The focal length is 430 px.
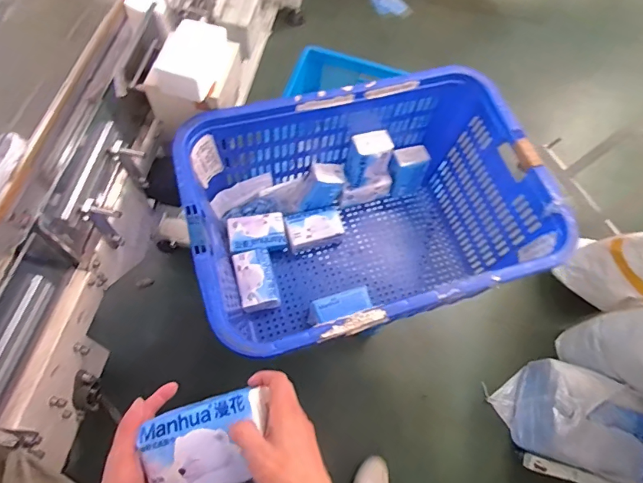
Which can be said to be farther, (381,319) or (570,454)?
(570,454)

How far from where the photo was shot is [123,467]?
0.44 m

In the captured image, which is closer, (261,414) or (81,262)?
(261,414)

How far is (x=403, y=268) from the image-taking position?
3.777 feet

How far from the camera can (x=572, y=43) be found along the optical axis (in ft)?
7.50

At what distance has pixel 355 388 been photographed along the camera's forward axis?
1.45 m

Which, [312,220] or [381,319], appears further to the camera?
[312,220]

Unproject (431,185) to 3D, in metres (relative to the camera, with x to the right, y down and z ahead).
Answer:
(0.316, -0.159, 1.239)

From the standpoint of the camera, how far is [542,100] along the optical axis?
2.21 meters

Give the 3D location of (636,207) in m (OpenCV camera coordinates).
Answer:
(1.218, -0.132, 1.673)

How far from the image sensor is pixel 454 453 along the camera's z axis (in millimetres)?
1370

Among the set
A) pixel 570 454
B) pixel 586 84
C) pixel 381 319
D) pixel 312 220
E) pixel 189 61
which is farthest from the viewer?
pixel 586 84

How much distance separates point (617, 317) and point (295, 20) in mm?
1997

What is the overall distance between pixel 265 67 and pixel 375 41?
66.1 centimetres

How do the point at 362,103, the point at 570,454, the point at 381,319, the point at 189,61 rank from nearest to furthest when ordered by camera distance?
the point at 381,319 → the point at 189,61 → the point at 362,103 → the point at 570,454

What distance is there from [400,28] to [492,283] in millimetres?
2114

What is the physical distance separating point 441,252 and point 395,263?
133mm

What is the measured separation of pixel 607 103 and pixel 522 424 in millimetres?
1675

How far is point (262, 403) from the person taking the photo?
0.48 meters

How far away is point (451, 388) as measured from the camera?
144.6cm

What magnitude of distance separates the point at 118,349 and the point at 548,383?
149.6 cm

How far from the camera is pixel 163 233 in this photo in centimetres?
155.9

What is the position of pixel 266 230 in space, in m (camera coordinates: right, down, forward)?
(-0.138, -0.027, 1.084)
